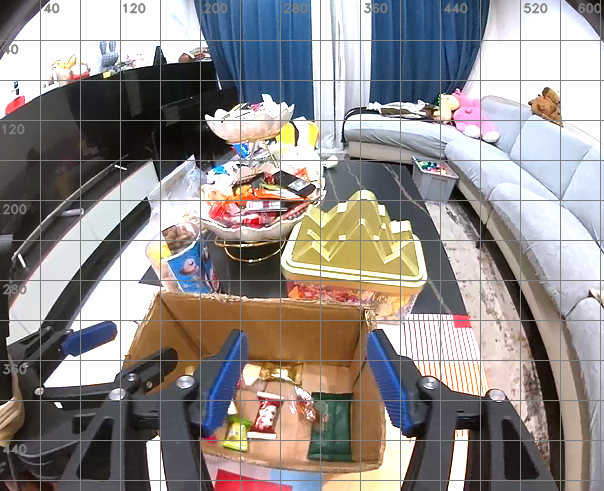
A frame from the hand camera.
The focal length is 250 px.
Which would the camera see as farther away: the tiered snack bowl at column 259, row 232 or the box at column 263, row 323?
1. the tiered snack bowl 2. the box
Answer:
1
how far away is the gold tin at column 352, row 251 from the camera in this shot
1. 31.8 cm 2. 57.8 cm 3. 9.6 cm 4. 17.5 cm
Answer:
1
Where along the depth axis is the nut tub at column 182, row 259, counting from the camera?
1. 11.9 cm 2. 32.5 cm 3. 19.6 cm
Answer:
2
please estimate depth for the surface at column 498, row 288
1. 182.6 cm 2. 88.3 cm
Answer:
2
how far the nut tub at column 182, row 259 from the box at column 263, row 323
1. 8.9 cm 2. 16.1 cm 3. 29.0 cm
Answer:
2
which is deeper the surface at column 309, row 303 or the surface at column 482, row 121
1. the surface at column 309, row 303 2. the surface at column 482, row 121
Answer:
2
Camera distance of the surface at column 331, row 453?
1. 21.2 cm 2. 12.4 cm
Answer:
1
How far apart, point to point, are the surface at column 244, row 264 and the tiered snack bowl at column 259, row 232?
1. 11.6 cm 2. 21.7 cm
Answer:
1
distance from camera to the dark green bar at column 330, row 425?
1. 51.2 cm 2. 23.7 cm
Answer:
2
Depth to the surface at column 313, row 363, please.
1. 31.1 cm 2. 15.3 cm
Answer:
1
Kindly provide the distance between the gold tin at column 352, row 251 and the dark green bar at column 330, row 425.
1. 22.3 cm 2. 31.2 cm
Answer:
1
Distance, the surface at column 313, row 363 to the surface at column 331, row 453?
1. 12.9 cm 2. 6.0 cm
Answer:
1
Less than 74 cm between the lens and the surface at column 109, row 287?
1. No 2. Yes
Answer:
1
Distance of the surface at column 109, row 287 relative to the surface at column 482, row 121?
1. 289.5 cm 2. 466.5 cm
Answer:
1
